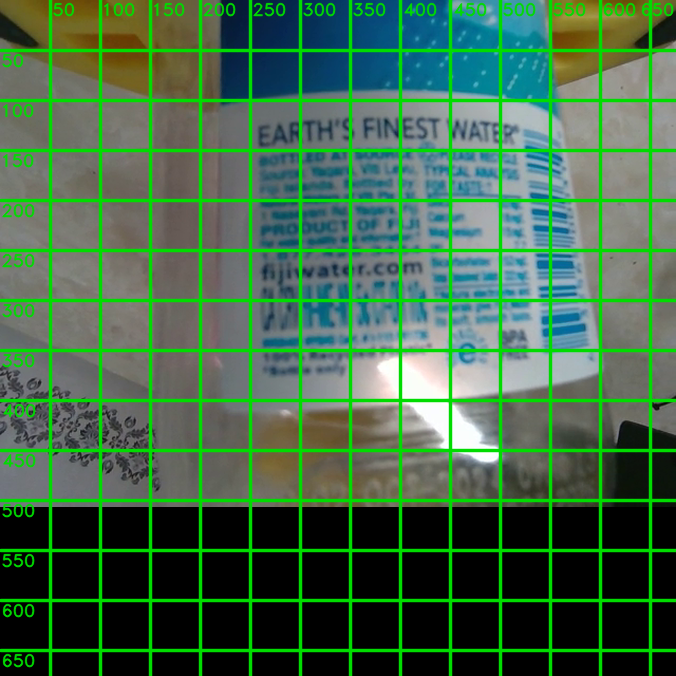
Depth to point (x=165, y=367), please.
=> Approx. 49.5 centimeters
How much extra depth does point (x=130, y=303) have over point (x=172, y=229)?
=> Approx. 6.2 centimeters
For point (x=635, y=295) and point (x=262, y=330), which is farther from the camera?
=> Point (x=635, y=295)
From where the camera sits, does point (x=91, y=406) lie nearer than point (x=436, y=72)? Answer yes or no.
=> No
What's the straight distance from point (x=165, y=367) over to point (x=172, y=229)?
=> Approx. 19.6 centimeters
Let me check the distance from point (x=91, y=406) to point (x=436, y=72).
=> Approx. 59.2 centimeters
